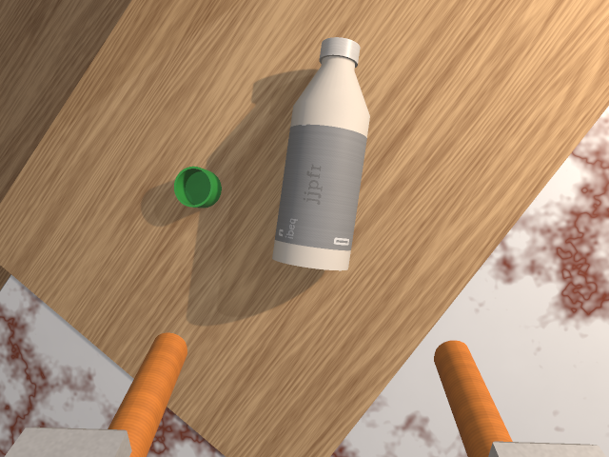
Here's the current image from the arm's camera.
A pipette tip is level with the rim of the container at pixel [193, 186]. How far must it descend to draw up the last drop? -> ~0.018 m.
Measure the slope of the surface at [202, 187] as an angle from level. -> ~0 deg.
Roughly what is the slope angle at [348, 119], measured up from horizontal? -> ~32 deg.
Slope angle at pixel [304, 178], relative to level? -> ~19 deg.
